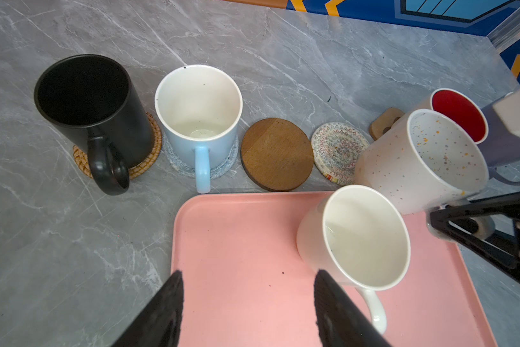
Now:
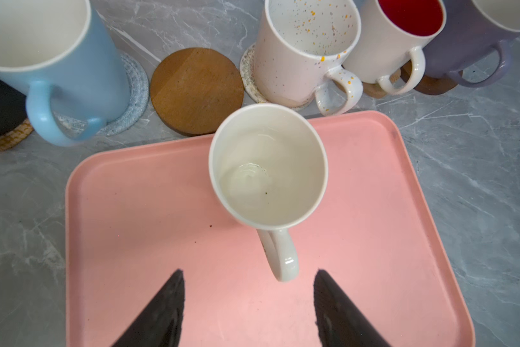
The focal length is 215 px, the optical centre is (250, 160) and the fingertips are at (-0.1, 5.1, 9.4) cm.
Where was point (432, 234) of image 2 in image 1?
[480, 316]
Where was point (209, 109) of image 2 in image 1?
[286, 170]
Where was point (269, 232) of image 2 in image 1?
[356, 289]
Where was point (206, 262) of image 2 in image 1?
[278, 305]
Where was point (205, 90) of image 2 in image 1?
[283, 154]
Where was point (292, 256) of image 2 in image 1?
[380, 315]
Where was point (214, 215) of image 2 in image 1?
[286, 263]
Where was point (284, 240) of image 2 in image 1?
[372, 300]
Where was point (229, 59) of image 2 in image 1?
[302, 131]
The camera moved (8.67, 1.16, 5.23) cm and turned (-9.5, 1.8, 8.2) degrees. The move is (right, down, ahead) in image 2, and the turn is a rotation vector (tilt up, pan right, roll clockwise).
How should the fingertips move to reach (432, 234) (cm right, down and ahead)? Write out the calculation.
Match in image 1: (480, 316)
Lens distortion: small
Corrected for the turn = (480, 316) rotated by (9.5, -1.8, -8.2) degrees = (463, 235)
Disparity in x = 463 − 432 = 31 px
Pixels from centre = 463 − 250 = 213 px
Depth = (focal length × move right − pixels from centre × move ahead) / disparity = (215 × 8.67 − 213 × 5.23) / 31 = (1864.05 − 1113.99) / 31 = 750.06 / 31 = 24.2 cm
Right of the camera ≈ 20.6 cm
Down from the camera ≈ 7.8 cm
Offset = (right, down, depth) − fingertips = (20.6, 7.8, 24.2) − (-0.1, 5.1, 9.4) = (20.7, 2.7, 14.8) cm
Is that point where the fingertips would close? no
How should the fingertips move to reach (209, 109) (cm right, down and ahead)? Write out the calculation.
Match in image 1: (286, 170)
Lens distortion: small
Corrected for the turn = (286, 170) rotated by (9.5, -1.8, -8.2) degrees = (278, 130)
Disparity in x = 278 − 209 = 69 px
Pixels from centre = 278 − 250 = 28 px
Depth = (focal length × move right − pixels from centre × move ahead) / disparity = (215 × 8.67 − 28 × 5.23) / 69 = (1864.05 − 146.44) / 69 = 1717.61 / 69 = 24.9 cm
Right of the camera ≈ -4.7 cm
Down from the camera ≈ -5.5 cm
Offset = (right, down, depth) − fingertips = (-4.7, -5.5, 24.9) − (-0.1, 5.1, 9.4) = (-4.6, -10.6, 15.5) cm
Is that point where the fingertips would close? no
